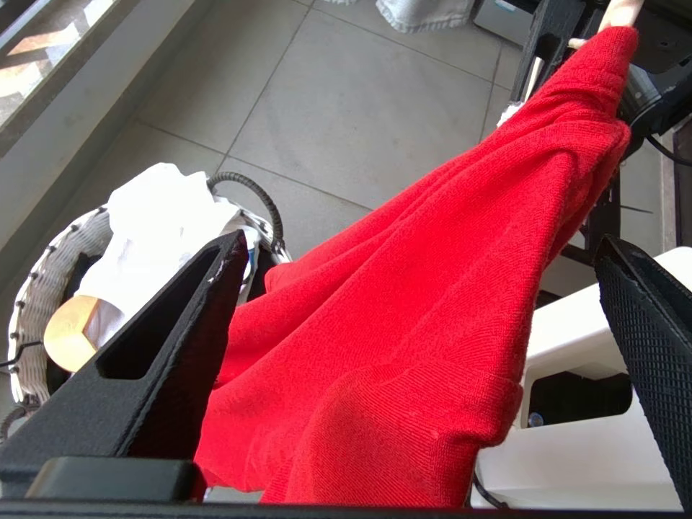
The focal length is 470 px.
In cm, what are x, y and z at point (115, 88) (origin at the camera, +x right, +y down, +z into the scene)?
(-49.5, -37.0, 105.5)

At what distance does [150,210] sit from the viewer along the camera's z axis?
2.211 ft

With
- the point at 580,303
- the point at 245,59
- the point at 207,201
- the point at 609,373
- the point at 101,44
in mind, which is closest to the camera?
the point at 580,303

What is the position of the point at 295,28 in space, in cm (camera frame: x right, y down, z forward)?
(-14.3, -67.7, 139.5)

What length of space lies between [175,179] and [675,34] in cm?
63.1

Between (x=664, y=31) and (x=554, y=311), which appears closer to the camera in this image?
(x=664, y=31)

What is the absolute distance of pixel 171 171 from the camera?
2.302 ft

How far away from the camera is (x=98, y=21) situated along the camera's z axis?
0.91 metres

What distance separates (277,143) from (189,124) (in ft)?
0.70

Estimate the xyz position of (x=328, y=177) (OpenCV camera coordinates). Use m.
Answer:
(-0.041, -0.206, 1.194)

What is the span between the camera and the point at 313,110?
1.28 metres

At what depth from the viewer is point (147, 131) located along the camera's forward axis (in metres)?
1.15

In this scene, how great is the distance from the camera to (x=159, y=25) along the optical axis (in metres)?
1.13

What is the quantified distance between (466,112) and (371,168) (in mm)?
386

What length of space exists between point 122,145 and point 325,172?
0.47 m

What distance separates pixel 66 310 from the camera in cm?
62.0

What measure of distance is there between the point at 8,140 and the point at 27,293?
12.97 inches

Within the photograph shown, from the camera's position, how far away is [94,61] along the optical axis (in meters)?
0.95

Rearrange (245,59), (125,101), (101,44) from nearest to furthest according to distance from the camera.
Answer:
(101,44), (125,101), (245,59)

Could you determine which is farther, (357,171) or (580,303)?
(357,171)

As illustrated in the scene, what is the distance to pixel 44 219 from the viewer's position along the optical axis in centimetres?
98.6

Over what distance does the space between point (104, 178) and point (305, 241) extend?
46.2 centimetres

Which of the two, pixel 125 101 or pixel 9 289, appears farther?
pixel 125 101
